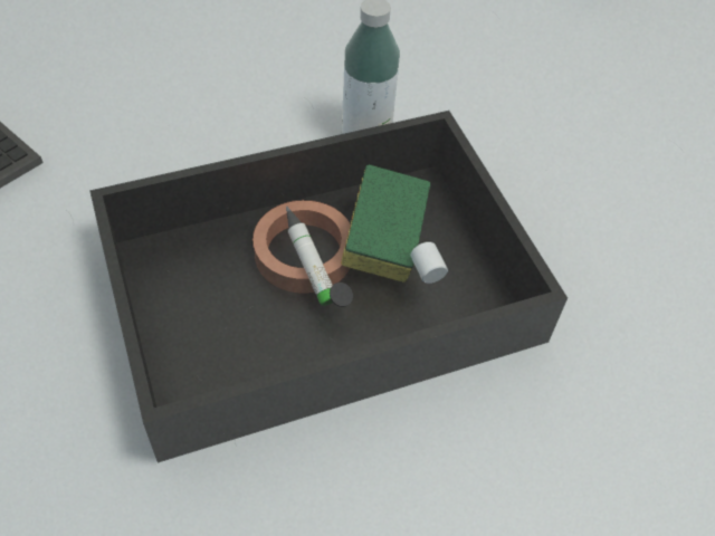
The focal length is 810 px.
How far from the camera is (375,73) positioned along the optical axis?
0.834 m

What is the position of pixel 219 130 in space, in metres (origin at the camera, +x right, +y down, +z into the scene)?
(-0.160, -0.161, 0.945)

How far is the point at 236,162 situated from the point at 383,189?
0.150 metres

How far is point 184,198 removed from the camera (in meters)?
0.819

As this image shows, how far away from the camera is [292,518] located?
67.1 centimetres

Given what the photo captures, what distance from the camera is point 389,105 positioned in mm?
880

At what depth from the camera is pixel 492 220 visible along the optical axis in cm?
81.4

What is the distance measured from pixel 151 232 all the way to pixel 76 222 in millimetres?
83

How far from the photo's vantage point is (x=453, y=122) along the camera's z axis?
86.1cm

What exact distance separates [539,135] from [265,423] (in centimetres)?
48.8

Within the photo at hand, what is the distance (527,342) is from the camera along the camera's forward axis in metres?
0.770

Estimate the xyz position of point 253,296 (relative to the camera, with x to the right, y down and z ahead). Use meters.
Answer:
(-0.103, 0.028, 0.801)

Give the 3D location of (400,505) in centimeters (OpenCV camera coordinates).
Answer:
(3.6, 19.9, 68.2)

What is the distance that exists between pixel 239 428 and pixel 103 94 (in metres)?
0.487

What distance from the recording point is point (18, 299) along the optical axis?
2.591ft

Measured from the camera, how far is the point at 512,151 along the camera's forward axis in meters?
0.945

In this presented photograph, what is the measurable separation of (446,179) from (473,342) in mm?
239
